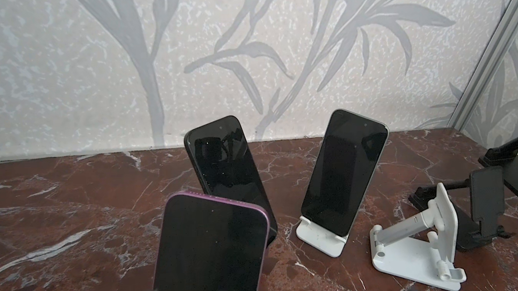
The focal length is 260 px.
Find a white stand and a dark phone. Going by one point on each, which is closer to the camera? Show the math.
White stand: at (411, 259), depth ≈ 34.7 cm
Dark phone: at (217, 147), depth ≈ 26.6 cm
Depths: 26.6 < 34.7
Closer: dark phone
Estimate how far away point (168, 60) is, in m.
0.445
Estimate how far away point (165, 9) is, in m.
0.407
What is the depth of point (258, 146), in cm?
53.2
